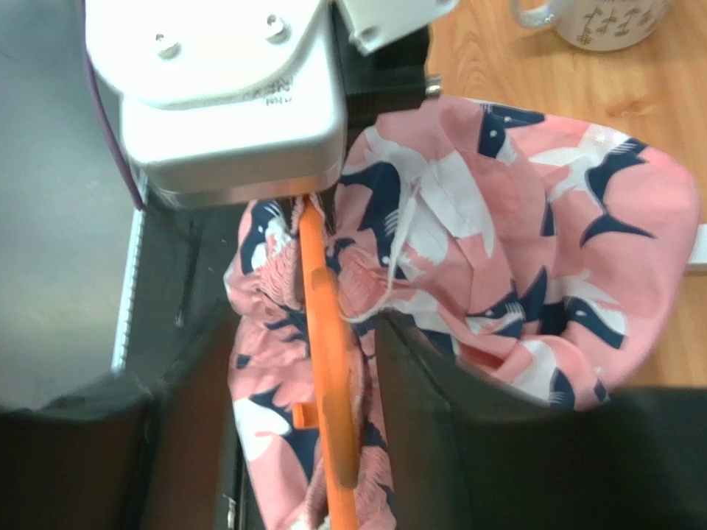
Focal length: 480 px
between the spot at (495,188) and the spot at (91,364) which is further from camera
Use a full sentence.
Of the spot at (495,188) and the spot at (91,364), the one farther from the camera is the spot at (91,364).
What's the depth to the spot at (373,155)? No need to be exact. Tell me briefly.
The depth of the spot at (373,155) is 260 mm.
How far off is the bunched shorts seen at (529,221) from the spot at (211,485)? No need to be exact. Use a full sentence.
The bunched shorts seen at (529,221) lie at a distance from the spot at (211,485) of about 285 mm.
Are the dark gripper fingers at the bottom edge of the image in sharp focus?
No, they are blurred.
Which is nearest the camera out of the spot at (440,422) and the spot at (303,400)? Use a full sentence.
Between the spot at (303,400) and the spot at (440,422), the nearer to the camera turns out to be the spot at (440,422).
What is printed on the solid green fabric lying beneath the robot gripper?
The fabric is not solid green; it is pink with a navy and white pattern of sea animals.
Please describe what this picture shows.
A close-up view from a gripper shows a white and black mechanical device with an orange strip, a crumpled pink fabric item with a navy and white sea-animal print, and part of a mug on a wooden surface.
